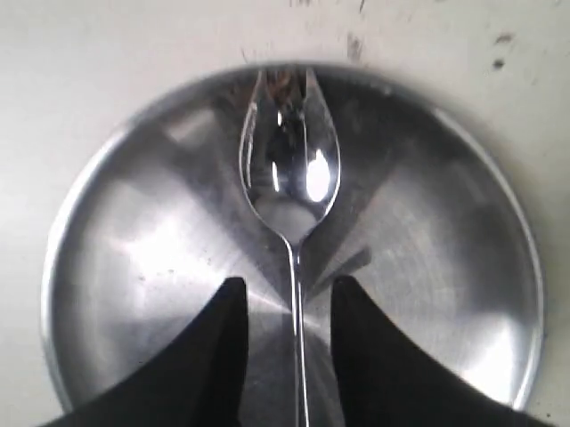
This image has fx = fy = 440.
Q1. Give me the range from the camera to the plate @ [427, 231]. (Unit: mm) A rough figure will do. Write numbers in words.
A1. one hundred eighty-five millimetres

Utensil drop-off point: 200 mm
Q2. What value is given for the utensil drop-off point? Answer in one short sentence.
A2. The utensil drop-off point is given as 200 mm.

Q3. I need to know if the spot at [347, 239] is closer than 440 millimetres to the camera.
A3. yes

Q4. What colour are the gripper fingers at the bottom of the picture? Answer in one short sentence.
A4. The gripper fingers are black.

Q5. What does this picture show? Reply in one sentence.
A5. A shiny metal utensil with a pronged, spoon-like head lies on a round metal dish, with two dark gripper fingers on either side of its handle.

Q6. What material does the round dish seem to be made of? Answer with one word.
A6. Metal

Q7. depth from camera for the spoon @ [289, 177]
(Unit: mm) A rough figure will do. Write numbers in words.
A7. one hundred seventy millimetres

